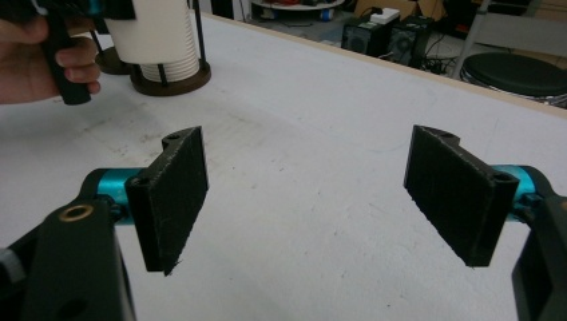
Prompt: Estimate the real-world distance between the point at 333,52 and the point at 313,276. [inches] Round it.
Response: 16 inches

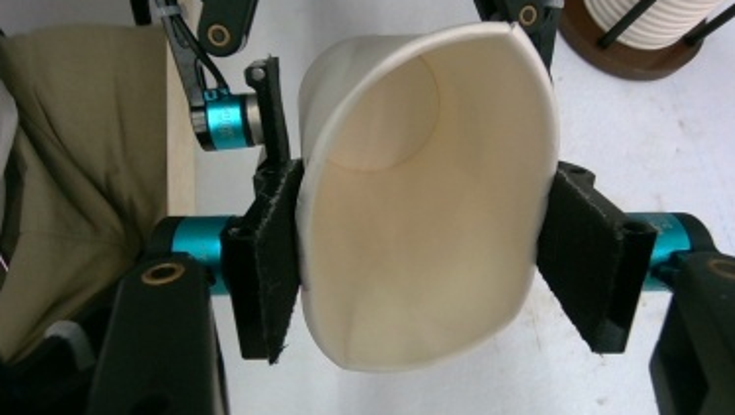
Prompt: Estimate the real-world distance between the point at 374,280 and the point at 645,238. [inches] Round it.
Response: 3 inches

